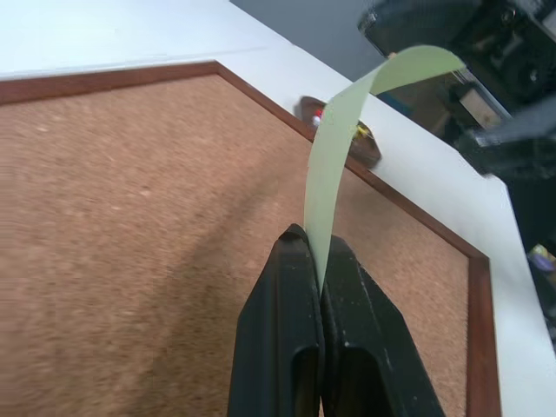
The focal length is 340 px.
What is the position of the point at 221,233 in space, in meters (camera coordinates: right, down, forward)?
(-0.027, 0.011, 0.166)

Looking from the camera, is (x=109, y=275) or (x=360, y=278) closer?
(x=360, y=278)

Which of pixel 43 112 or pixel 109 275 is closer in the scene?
pixel 109 275

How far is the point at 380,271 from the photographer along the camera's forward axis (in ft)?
0.661

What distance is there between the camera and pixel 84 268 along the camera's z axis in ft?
0.401

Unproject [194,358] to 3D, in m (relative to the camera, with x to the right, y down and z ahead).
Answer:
(-0.029, 0.051, 0.118)

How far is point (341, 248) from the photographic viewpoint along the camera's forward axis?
7.7 centimetres

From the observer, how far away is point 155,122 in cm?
20.7

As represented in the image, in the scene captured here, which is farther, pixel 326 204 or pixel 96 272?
pixel 96 272

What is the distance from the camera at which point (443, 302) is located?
0.682ft

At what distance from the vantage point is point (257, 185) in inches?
8.15

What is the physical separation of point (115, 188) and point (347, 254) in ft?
0.401

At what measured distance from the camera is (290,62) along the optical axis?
1.563 feet

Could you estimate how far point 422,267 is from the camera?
0.226 metres

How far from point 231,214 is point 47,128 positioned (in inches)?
3.86

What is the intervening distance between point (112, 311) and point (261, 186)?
114mm

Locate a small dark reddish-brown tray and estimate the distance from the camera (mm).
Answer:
[367, 151], 337 mm

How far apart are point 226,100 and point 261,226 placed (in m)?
0.135
